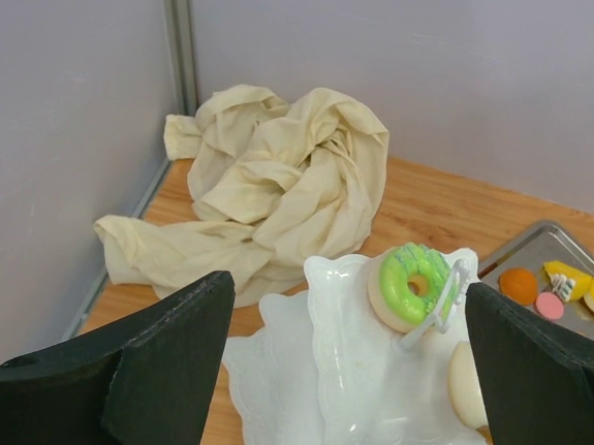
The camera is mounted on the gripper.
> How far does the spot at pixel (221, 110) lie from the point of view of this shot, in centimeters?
69.6
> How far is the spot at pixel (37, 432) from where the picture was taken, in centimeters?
6.2
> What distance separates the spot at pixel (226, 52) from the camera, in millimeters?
707
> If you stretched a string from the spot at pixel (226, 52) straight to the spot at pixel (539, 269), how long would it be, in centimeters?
60.3
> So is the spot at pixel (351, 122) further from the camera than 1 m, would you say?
No
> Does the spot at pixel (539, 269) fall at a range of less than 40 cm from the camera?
No
